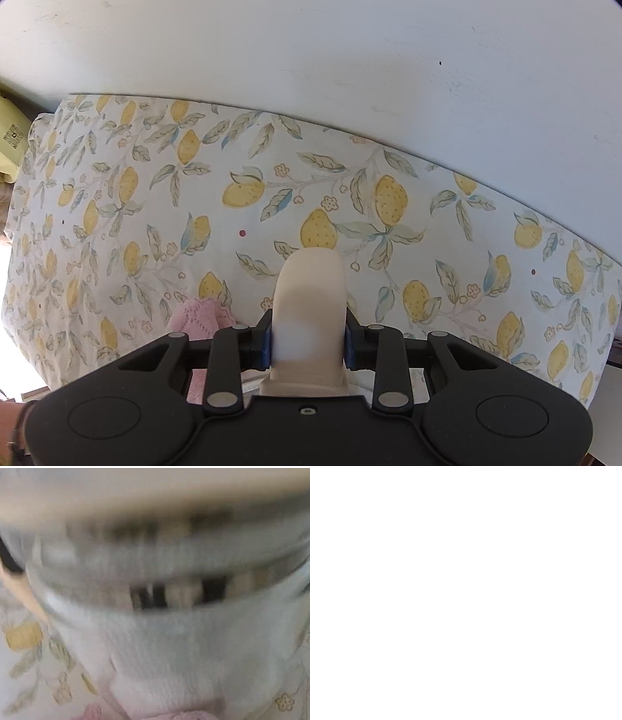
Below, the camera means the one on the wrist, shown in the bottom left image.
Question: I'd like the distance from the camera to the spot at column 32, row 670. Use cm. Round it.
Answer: About 25 centimeters.

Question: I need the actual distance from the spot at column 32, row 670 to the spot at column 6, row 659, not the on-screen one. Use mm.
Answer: About 37 millimeters.

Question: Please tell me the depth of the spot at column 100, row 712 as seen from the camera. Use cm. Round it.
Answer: About 21 centimeters.

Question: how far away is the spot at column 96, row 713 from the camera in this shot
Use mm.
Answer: About 206 millimeters.

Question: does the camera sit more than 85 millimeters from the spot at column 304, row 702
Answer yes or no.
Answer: Yes.

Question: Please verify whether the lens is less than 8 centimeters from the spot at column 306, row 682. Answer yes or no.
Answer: No.

